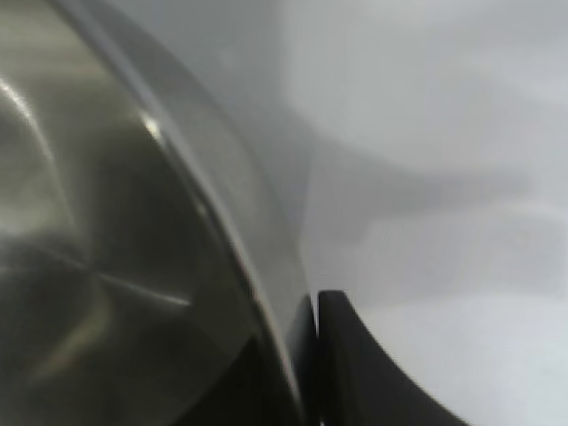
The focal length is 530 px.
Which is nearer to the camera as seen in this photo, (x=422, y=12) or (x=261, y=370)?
(x=261, y=370)

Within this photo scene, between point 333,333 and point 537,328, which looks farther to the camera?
point 537,328

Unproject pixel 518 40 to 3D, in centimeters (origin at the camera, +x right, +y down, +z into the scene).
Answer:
(6.8, -5.0, 15.2)

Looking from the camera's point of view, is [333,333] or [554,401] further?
[554,401]

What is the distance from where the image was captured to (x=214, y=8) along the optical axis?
0.176m

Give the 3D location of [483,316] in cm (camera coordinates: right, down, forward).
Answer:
(6.2, 3.2, 16.4)

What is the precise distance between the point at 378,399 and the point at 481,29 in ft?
0.396

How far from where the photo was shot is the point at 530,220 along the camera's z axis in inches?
6.17

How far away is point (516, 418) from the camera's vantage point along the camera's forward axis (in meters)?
0.165

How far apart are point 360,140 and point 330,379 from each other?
3.78 inches

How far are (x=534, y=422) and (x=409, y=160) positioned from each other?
0.292 ft

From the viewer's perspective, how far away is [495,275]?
6.35 inches

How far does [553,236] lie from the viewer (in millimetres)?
156

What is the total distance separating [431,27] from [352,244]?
0.072 metres

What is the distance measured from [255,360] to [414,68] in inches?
4.28

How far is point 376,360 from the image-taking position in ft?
0.290

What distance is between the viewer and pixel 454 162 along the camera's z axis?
6.32 inches

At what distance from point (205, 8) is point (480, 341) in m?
0.140

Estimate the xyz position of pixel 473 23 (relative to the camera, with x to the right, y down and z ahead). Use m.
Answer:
(0.056, -0.056, 0.154)

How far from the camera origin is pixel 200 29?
178 millimetres

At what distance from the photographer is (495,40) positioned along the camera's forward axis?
15.3 centimetres
